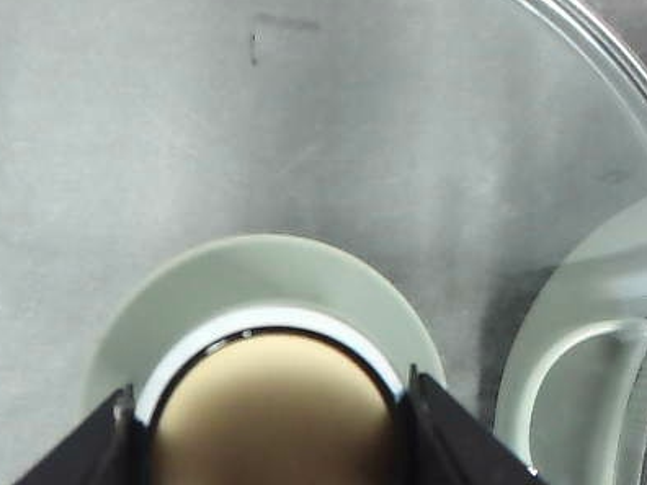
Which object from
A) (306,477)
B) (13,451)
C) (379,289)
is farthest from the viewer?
(13,451)

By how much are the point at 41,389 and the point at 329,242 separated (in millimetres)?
151

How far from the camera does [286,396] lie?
0.09 meters

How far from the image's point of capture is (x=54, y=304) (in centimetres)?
34.4

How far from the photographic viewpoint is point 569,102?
37.4 centimetres

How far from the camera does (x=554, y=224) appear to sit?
1.216ft

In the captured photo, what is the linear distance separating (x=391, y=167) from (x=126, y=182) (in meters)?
0.13

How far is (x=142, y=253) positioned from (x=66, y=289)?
0.04m

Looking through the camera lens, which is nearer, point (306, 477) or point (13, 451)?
point (306, 477)

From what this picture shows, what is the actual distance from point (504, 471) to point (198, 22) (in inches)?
12.50

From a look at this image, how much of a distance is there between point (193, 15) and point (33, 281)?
0.491 ft

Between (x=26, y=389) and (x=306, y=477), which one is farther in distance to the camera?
(x=26, y=389)

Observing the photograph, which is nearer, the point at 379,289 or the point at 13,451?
the point at 379,289

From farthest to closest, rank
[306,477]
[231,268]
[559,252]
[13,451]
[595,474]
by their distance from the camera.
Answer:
[559,252] → [13,451] → [595,474] → [231,268] → [306,477]

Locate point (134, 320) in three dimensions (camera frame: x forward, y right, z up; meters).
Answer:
(0.126, -0.032, -0.013)

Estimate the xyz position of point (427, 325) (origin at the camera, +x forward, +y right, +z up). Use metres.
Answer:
(0.364, 0.050, -0.040)

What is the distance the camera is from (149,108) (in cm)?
35.3

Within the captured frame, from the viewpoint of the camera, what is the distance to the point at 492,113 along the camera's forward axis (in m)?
0.37

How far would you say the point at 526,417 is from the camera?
0.792 ft

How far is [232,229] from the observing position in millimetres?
355

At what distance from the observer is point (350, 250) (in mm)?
361

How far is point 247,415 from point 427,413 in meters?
0.02

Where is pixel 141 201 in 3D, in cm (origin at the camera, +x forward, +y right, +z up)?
(35.1, -8.7, 2.0)
